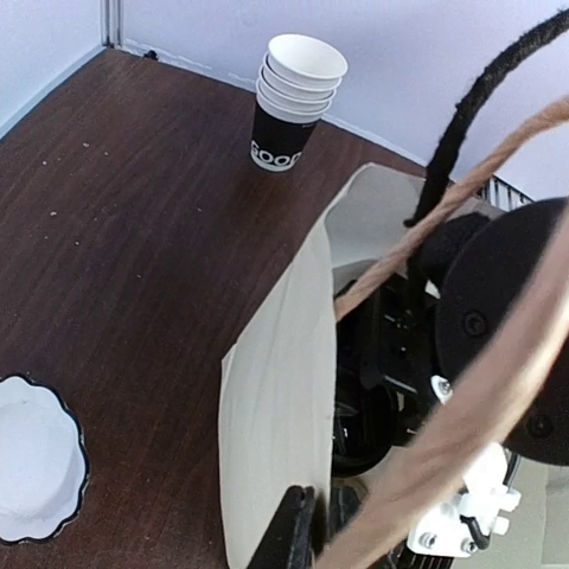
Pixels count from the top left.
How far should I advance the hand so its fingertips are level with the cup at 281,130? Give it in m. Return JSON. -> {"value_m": 0.403}
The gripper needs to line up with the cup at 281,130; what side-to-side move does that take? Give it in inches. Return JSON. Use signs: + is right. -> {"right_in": -1.8}
